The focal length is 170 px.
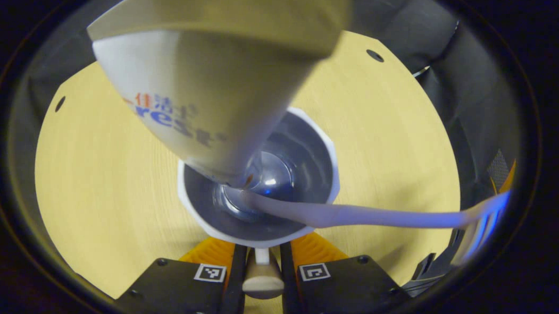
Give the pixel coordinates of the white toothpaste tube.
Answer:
(210, 86)

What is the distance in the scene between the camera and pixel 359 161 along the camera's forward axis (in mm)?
187

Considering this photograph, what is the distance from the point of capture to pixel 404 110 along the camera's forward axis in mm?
242

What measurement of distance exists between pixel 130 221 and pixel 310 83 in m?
0.30

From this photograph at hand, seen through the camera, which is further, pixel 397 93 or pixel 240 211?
pixel 397 93

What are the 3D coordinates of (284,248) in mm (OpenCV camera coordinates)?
(5, 66, 93)

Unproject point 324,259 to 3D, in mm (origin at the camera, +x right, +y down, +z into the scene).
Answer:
(29, 70, 83)

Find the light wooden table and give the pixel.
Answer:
(98, 178)

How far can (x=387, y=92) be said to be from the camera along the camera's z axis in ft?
0.80

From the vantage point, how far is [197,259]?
0.07 metres

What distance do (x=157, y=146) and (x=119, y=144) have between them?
0.06 metres

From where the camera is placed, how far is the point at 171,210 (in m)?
0.14

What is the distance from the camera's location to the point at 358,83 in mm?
229

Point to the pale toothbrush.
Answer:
(359, 215)

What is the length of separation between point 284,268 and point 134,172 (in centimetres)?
18.8

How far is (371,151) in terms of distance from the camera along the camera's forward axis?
195 mm

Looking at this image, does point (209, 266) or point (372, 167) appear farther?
point (372, 167)

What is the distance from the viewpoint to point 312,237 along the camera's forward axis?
10.4cm

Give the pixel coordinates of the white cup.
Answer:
(308, 159)

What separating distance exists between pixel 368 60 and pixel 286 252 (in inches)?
15.60

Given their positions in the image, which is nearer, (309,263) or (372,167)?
(309,263)
